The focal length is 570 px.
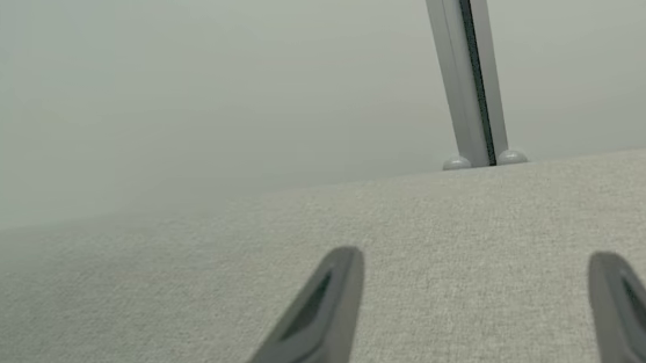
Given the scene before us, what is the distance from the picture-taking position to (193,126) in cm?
82.6

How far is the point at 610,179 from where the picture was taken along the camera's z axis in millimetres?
331

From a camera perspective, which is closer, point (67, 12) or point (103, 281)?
point (103, 281)

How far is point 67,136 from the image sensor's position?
0.911 meters

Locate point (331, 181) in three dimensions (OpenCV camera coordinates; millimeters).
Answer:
(12, -1, 787)

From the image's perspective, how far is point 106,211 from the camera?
0.957 m

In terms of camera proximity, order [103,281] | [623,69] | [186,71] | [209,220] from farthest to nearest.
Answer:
[186,71] > [623,69] > [209,220] > [103,281]

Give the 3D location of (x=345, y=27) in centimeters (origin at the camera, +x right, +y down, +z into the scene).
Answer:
(2.7, -17.5, 68.4)

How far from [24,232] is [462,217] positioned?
1.349ft

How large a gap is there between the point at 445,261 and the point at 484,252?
21mm

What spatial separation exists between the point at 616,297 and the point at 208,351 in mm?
238

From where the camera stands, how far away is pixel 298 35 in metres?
0.711

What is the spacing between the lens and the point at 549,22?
0.595 m

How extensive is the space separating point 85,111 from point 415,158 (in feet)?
1.480

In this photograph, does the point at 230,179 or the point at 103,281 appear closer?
the point at 103,281

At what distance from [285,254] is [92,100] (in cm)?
59.4

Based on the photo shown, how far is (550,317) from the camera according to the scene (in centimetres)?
22.9

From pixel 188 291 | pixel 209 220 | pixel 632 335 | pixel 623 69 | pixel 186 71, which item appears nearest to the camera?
pixel 632 335

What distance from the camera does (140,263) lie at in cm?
40.7

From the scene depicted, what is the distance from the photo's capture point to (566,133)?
0.642 m

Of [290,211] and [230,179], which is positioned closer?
[290,211]

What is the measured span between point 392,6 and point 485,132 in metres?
0.182

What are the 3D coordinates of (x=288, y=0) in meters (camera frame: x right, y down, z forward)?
(-0.034, -0.203, 0.695)
